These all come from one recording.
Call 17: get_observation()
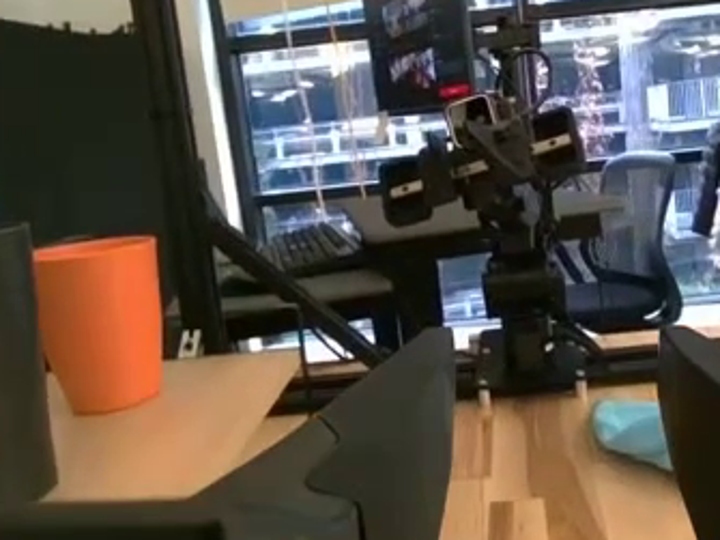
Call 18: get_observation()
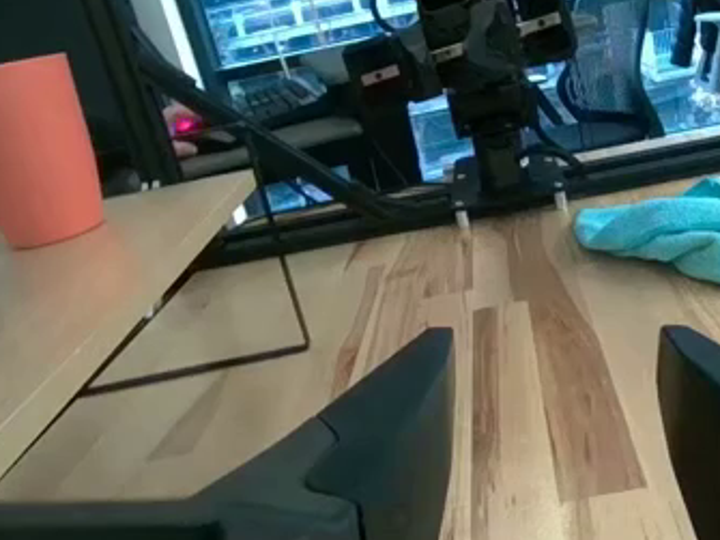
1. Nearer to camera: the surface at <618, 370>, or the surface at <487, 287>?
surface at <618, 370>
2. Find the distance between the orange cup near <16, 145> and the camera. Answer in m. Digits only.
0.43
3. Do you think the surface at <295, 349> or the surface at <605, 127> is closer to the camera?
surface at <295, 349>
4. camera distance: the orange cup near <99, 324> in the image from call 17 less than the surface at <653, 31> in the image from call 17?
Yes
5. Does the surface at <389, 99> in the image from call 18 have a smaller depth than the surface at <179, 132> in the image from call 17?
Yes
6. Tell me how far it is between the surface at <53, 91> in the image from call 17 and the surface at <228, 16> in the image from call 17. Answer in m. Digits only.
1.03
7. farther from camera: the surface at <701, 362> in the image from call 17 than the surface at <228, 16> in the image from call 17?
No
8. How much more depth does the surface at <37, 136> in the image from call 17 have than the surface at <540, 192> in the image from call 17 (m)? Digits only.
2.64
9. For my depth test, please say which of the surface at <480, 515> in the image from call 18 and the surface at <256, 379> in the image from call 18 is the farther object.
surface at <256, 379> in the image from call 18
